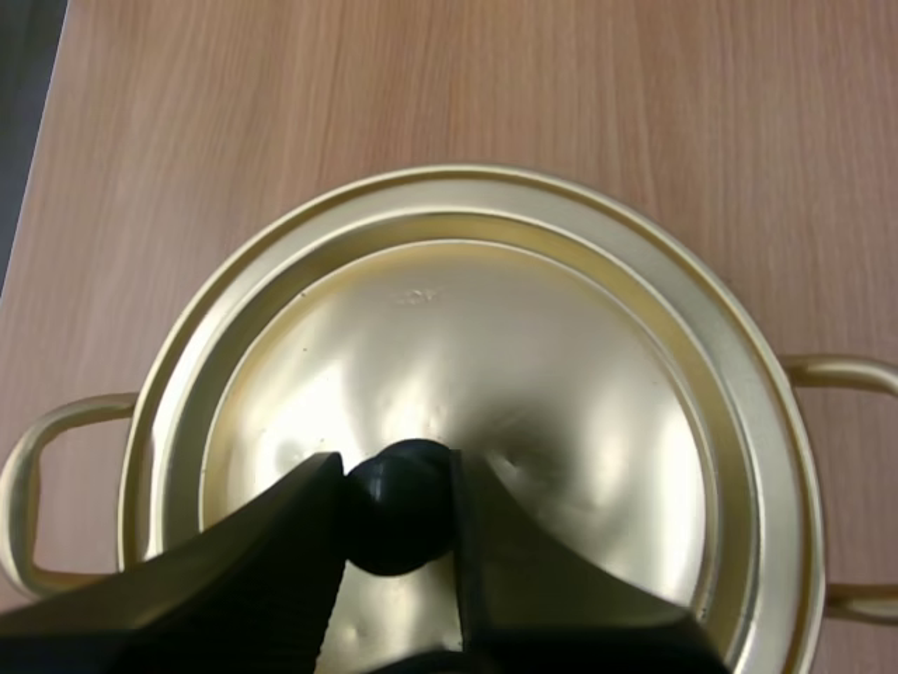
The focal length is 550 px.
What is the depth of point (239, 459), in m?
0.149
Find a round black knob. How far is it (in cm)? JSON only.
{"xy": [397, 511], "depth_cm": 11.2}
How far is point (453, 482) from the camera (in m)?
0.108
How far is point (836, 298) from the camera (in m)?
0.175
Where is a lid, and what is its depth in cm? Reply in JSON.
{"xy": [491, 365], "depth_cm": 13.9}
